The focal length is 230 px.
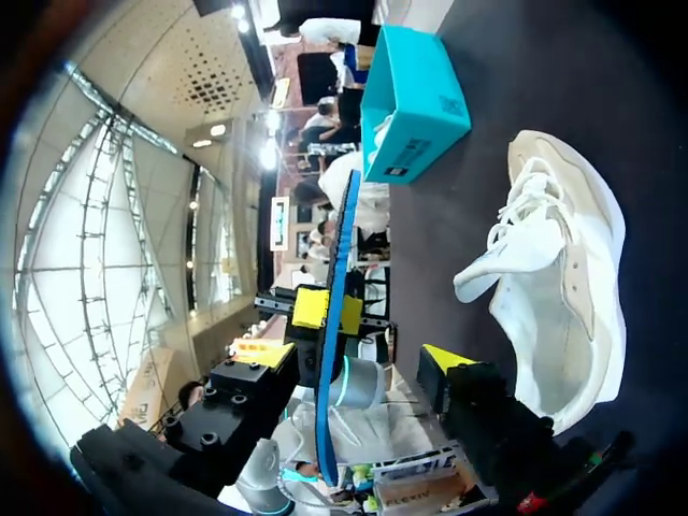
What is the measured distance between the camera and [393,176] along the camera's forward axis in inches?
23.34

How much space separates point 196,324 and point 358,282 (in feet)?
17.644

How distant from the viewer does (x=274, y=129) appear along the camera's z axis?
496.6 cm

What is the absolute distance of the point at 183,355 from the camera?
3799 millimetres

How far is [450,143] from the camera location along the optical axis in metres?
0.377

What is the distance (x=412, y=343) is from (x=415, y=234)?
329 millimetres

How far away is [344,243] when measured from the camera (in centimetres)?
9.6

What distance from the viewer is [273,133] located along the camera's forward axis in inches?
199.18

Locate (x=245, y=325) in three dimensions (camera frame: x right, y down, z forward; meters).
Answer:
(-3.446, 1.849, 6.101)

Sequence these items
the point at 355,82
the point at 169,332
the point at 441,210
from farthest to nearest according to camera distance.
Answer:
the point at 169,332, the point at 355,82, the point at 441,210

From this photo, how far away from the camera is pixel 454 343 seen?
413mm

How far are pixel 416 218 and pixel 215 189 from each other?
20.728ft

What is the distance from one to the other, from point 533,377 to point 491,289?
190 millimetres

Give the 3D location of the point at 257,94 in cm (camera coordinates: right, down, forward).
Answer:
(-268.8, -450.8, 428.1)

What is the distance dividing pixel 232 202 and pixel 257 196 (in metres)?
0.744

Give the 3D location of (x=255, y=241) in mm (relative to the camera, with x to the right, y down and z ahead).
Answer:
(-3033, -674, 6119)

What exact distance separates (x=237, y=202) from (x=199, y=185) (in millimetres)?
1246

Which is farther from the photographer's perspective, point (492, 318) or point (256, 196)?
point (256, 196)

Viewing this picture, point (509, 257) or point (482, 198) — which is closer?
point (509, 257)

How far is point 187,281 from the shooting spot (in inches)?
174.52

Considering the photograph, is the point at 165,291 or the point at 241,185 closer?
the point at 165,291

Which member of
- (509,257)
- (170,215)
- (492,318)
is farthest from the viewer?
(170,215)

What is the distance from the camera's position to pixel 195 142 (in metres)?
4.127
